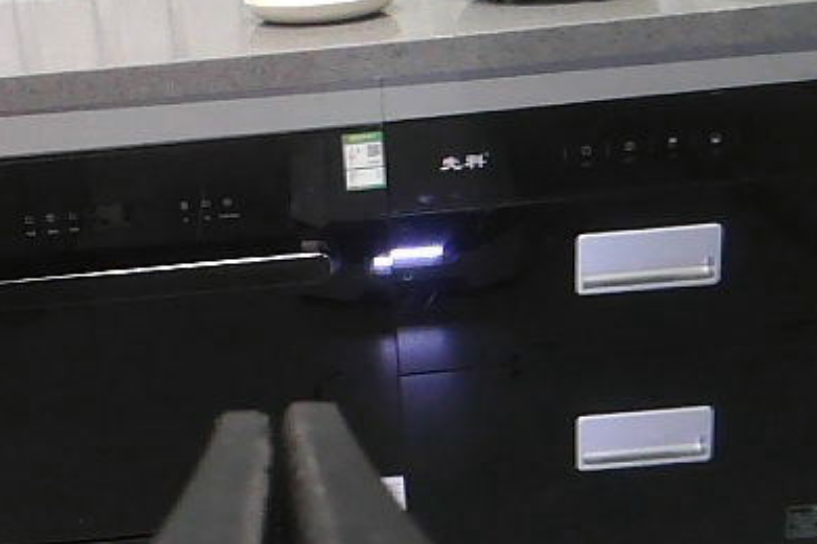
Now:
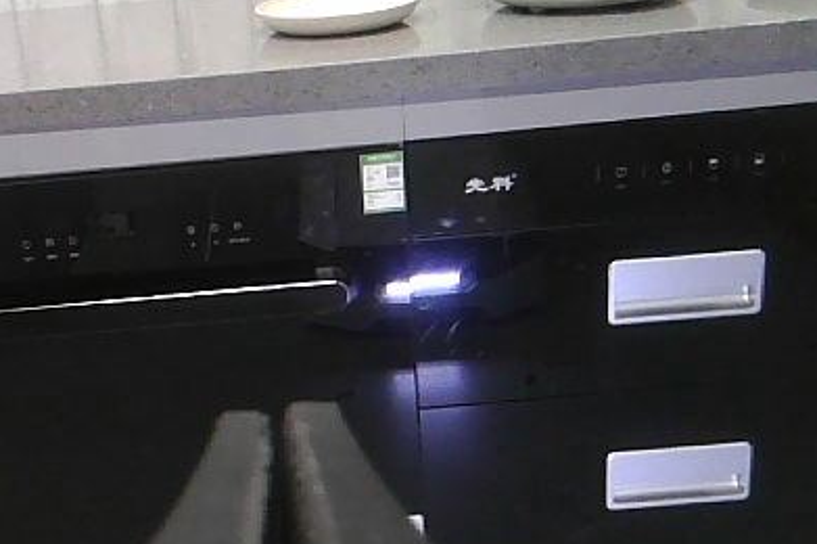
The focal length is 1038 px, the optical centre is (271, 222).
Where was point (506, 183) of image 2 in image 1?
[479, 161]
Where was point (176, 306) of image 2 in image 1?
[172, 277]
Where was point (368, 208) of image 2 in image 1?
[351, 184]
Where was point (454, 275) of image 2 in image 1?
[433, 248]
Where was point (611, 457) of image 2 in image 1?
[580, 420]
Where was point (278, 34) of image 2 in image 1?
[266, 22]
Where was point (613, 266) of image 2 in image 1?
[580, 240]
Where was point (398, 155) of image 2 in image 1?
[377, 135]
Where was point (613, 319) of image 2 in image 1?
[581, 289]
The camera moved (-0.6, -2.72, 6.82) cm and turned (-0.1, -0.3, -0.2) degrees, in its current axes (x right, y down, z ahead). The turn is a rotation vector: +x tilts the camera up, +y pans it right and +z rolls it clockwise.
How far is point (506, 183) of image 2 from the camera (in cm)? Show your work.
Same point in image 1: (479, 161)
Lens distortion: small
With the camera's turn undone = (479, 161) rotated by (0.1, 0.3, 0.2) degrees = (485, 160)
Disparity in y = 160 − 183 = -23 px
Pixels from centre = 160 − 222 = -62 px
Depth = (focal length × move down − pixels from centre × move ahead) / disparity = (1038 × (-2.72) − (-62) × 6.82) / (-23) = (-2823.36 − (-422.84)) / (-23) = -2400.52 / (-23) = 104.4 cm
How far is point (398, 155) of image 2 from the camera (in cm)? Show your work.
Same point in image 1: (377, 135)
Lens distortion: small
With the camera's turn undone = (377, 135) rotated by (0.1, 0.3, 0.2) degrees = (383, 134)
Disparity in y = 134 − 155 = -21 px
Pixels from centre = 134 − 222 = -88 px
Depth = (focal length × move down − pixels from centre × move ahead) / disparity = (1038 × (-2.72) − (-88) × 6.82) / (-21) = (-2823.36 − (-600.16)) / (-21) = -2223.2 / (-21) = 105.9 cm
